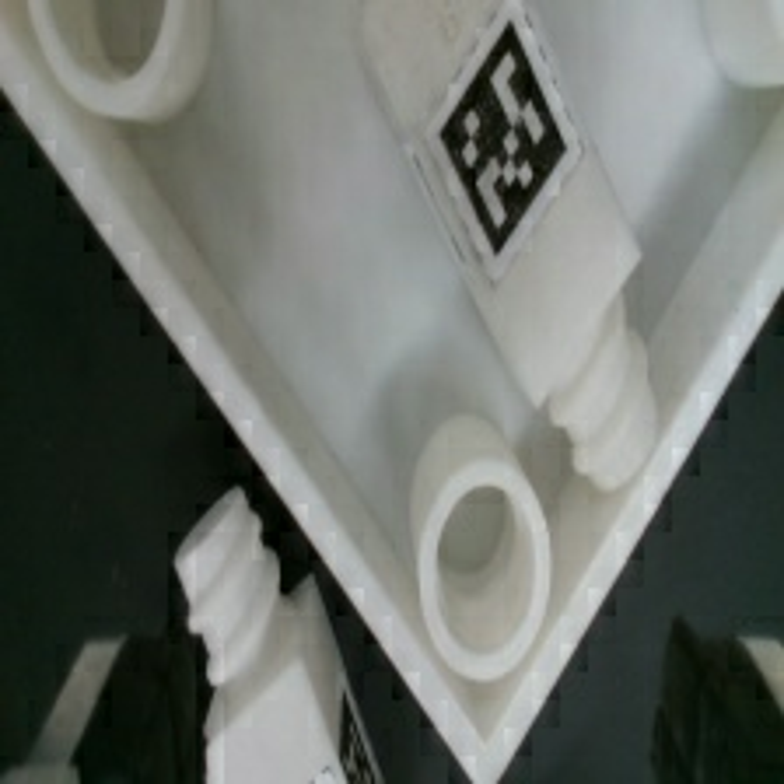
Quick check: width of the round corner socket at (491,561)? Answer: about 0.033 m
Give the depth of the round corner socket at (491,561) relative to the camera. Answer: about 0.160 m
